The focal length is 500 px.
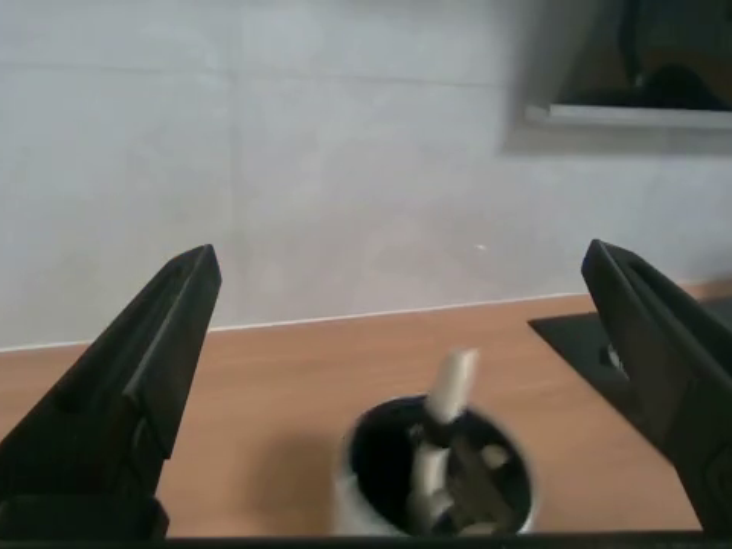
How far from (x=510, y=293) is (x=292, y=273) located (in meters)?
0.459

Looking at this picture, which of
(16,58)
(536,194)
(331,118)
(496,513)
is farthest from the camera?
(536,194)

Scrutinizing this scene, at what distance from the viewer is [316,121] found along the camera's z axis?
746 mm

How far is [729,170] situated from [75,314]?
129.7cm

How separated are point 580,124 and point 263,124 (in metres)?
0.551

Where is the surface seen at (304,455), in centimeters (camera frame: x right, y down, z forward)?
(-7.6, 22.3, 61.2)

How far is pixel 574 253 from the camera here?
1.005 meters

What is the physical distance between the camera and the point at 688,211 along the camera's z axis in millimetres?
1076

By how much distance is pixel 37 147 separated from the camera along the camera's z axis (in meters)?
0.656

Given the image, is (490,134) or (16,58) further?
(490,134)

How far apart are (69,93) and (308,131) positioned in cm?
31.6

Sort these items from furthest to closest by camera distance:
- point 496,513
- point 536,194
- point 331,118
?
point 536,194 → point 331,118 → point 496,513

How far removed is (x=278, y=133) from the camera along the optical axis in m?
0.738

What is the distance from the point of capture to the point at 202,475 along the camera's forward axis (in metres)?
0.568

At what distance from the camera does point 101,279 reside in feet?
2.513

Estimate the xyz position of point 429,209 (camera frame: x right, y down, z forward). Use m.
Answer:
(0.110, -0.113, 0.875)

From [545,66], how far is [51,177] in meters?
0.762

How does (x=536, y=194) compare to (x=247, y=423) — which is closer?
(x=247, y=423)

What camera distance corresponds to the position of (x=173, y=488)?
0.546 m

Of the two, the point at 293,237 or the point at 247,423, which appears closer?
the point at 247,423

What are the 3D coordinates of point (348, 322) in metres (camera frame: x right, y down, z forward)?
(-0.032, 0.087, 0.908)

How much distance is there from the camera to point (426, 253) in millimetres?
918

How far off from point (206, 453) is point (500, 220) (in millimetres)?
639
